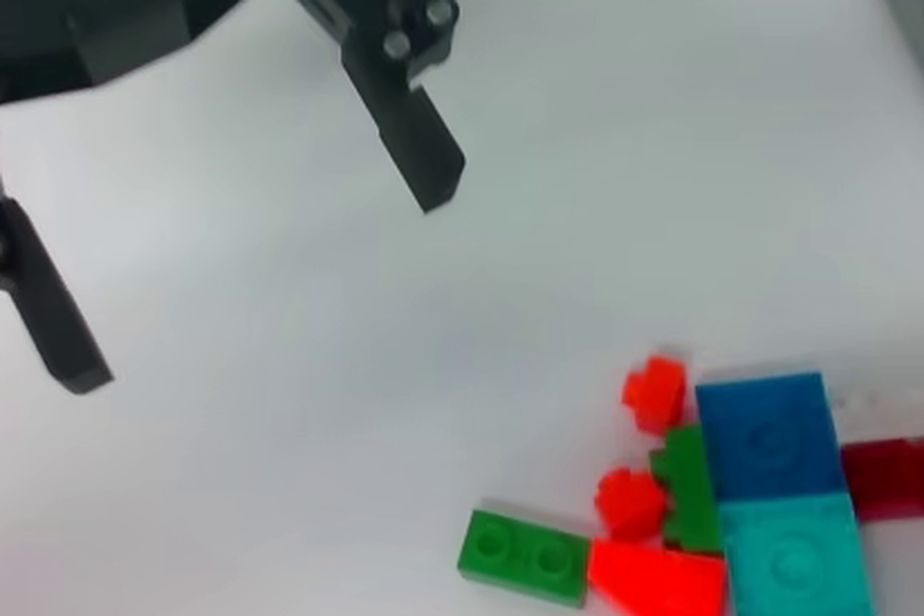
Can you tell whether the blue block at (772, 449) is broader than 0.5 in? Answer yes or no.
yes
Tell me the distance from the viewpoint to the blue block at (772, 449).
about 33 cm
